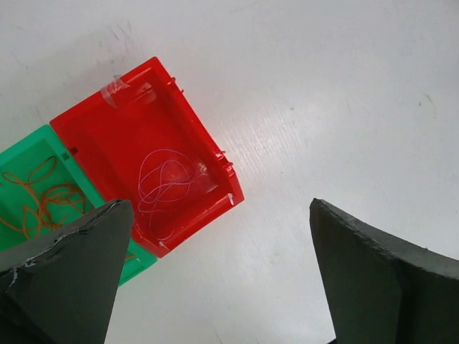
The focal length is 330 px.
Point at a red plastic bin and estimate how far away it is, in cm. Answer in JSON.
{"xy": [151, 160], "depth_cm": 39.0}
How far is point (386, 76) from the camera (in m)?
0.432
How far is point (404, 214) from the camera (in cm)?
44.3
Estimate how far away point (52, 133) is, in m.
0.302
